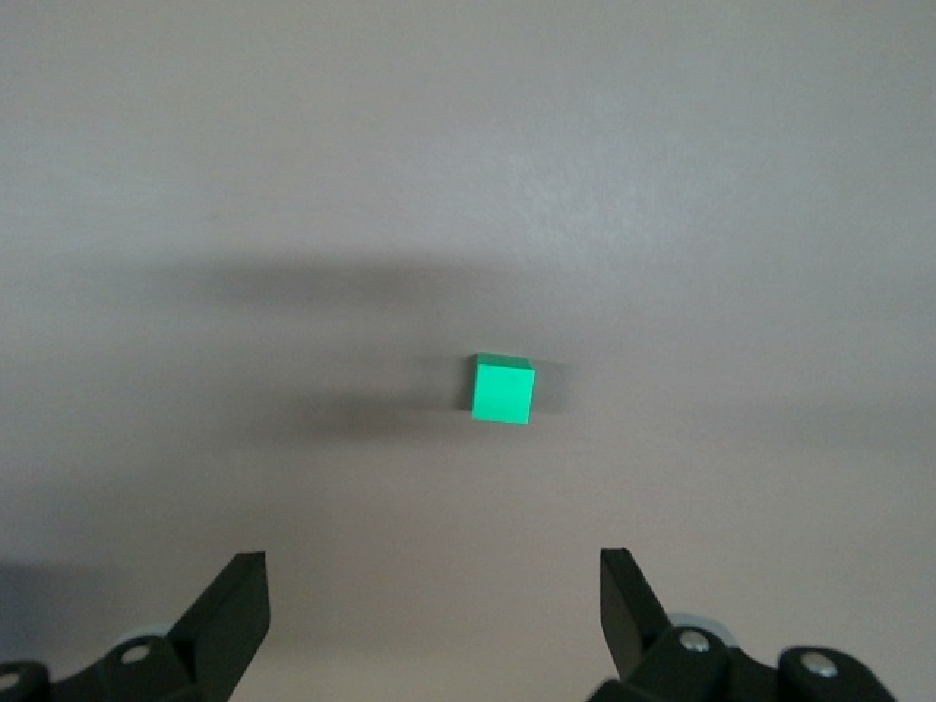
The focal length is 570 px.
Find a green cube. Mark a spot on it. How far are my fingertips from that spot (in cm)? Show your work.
Where the fingertips would meet: pixel (434, 559), depth ≈ 16.4 cm
Green cube: pixel (505, 379), depth ≈ 34.5 cm
Ahead = object depth - fingertip depth = 34.5 - 16.4 = 18.1 cm
Right of the fingertips ≈ 3.1 cm
Down from the fingertips ≈ -4.4 cm
Total distance = √(ahead² + right² + down²) = √(18.1² + 3.1² + (-4.4)²) = 18.9 cm
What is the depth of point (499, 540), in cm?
40.1
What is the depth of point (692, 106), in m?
0.340
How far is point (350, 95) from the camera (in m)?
0.341
